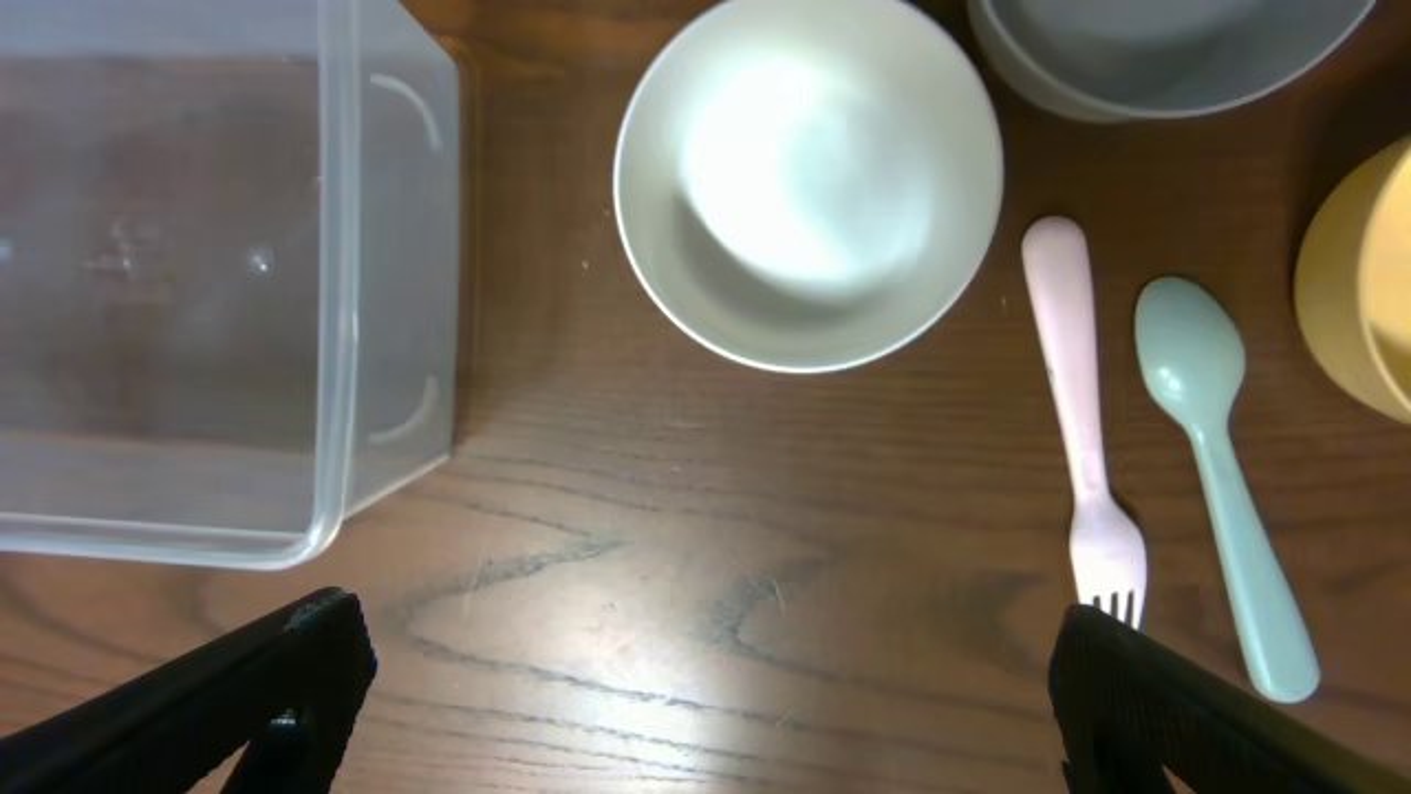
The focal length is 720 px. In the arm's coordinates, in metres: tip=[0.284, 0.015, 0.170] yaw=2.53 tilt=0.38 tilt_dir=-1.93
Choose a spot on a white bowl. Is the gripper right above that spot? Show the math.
White bowl: pixel (810, 175)
Where the gripper would land: (748, 456)
Gap right in the image ~ 0.021 m
Gap up in the image ~ 0.105 m
Image right, in the arm's axes = (cos(yaw), sin(yaw)) = (cos(2.53), sin(2.53)) = (-0.819, 0.574)
Image up, in the arm's axes = (-sin(yaw), cos(yaw)) = (-0.574, -0.819)
Move = gap right * image right + gap up * image up = 0.021 * (-0.819, 0.574) + 0.105 * (-0.574, -0.819) = (-0.077, -0.074) m
Goal = tip + move = (0.284, 0.015) + (-0.077, -0.074) = (0.207, -0.059) m
Length of the move = sqrt((-0.077)**2 + (-0.074)**2) = 0.107 m
Lined up (within 0.02 m)? 0.107 >= 0.02, so no
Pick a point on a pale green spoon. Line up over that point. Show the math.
Pale green spoon: pixel (1187, 334)
Where the gripper would land: (748, 456)
Gap right in the image ~ 0.152 m
Gap up in the image ~ 0.048 m
Image right, in the arm's axes = (cos(yaw), sin(yaw)) = (cos(2.53), sin(2.53)) = (-0.819, 0.574)
Image up, in the arm's axes = (-sin(yaw), cos(yaw)) = (-0.574, -0.819)
Move = gap right * image right + gap up * image up = 0.152 * (-0.819, 0.574) + 0.048 * (-0.574, -0.819) = (-0.152, 0.048) m
Goal = tip + move = (0.284, 0.015) + (-0.152, 0.048) = (0.132, 0.063) m
Length of the move = sqrt((-0.152)**2 + 0.048**2) = 0.159 m
Already lined up (within 0.02 m)? 0.159 >= 0.02, so no
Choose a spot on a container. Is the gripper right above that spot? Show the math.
Container: pixel (232, 131)
Where the gripper would land: (748, 456)
Gap right in the image ~ -0.209 m
Gap up in the image ~ 0.127 m
Image right, in the arm's axes = (cos(yaw), sin(yaw)) = (cos(2.53), sin(2.53)) = (-0.819, 0.574)
Image up, in the arm's axes = (-sin(yaw), cos(yaw)) = (-0.574, -0.819)
Move = gap right * image right + gap up * image up = -0.209 * (-0.819, 0.574) + 0.127 * (-0.574, -0.819) = (0.098, -0.224) m
Goal = tip + move = (0.284, 0.015) + (0.098, -0.224) = (0.382, -0.209) m
Length of the move = sqrt(0.098**2 + (-0.224)**2) = 0.244 m
Lined up (within 0.02 m)? 0.244 >= 0.02, so no
